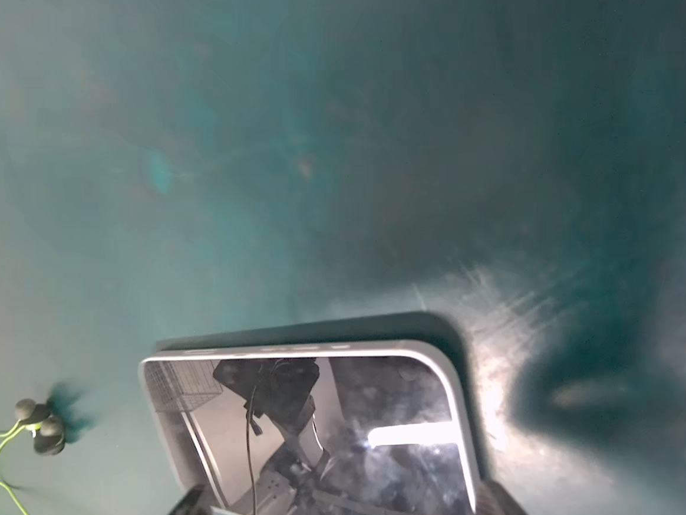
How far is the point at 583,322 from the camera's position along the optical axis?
3.76 inches

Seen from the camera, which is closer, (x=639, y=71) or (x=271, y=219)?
(x=639, y=71)

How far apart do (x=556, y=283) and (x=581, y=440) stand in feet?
0.130

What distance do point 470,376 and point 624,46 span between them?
0.258ft

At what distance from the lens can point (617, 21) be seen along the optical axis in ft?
0.271

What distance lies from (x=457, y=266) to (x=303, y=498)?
11.2 centimetres

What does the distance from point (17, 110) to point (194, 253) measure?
128mm

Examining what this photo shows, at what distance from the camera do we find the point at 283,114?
0.409 ft

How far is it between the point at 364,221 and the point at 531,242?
45mm

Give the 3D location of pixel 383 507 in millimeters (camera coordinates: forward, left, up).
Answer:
(137, -14, -83)

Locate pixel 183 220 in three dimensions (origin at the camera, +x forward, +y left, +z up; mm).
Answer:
(156, 63, 13)

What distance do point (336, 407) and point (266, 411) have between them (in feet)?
0.114

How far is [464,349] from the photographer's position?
4.37 inches

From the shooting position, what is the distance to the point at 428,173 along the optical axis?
0.106m

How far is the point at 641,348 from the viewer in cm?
9.1

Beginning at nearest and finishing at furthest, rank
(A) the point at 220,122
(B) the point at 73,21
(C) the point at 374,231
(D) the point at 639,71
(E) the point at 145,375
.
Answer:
1. (D) the point at 639,71
2. (C) the point at 374,231
3. (A) the point at 220,122
4. (B) the point at 73,21
5. (E) the point at 145,375

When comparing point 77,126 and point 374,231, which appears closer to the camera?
point 374,231

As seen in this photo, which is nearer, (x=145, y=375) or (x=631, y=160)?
(x=631, y=160)

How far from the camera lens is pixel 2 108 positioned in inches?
8.04

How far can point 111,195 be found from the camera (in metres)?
0.176

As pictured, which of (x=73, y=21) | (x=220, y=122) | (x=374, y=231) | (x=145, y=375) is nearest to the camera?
(x=374, y=231)

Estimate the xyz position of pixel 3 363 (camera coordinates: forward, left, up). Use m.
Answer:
(0.282, 0.250, -0.073)

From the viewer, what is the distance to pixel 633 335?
0.091 metres
